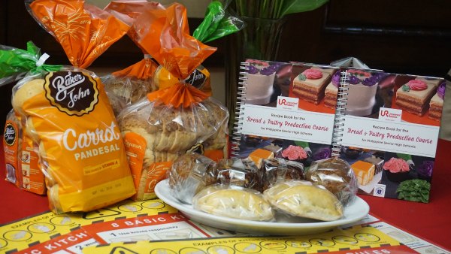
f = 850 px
- The white ceramic plate is how far from the camera?
A) 0.6 m
B) 1.2 m
- B
- How far is the point at column 28, row 187 from the recipe book cover at column 392, row 131?
A) 0.4 m
B) 0.6 m
C) 0.9 m
- B
- How far off is the recipe book cover at column 392, row 131 from whoever took this picture?
A) 1.4 m
B) 3.0 m
- A
- Find the distance between the bread in clear plastic bag at column 75, row 139 and the camera.
A) 2.4 m
B) 1.2 m
- B
- depth of the point at column 28, row 187
A) 1.3 m
B) 0.6 m
- A
